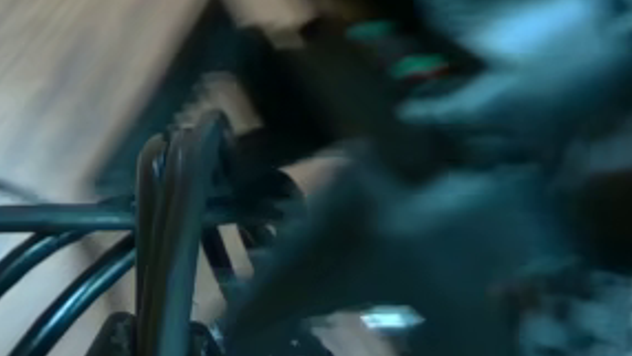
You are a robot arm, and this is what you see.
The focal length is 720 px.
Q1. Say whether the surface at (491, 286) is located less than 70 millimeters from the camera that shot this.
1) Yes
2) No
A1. 2)

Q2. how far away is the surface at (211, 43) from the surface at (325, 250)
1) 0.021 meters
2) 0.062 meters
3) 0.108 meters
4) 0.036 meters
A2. 3)

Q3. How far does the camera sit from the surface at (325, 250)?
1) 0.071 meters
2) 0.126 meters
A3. 2)

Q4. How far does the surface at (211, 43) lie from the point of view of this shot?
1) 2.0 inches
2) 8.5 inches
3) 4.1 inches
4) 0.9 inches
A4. 2)

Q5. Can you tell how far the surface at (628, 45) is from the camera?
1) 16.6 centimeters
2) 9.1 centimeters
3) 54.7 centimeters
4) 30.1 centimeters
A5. 1)

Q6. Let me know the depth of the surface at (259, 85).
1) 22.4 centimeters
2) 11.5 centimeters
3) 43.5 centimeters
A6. 1)

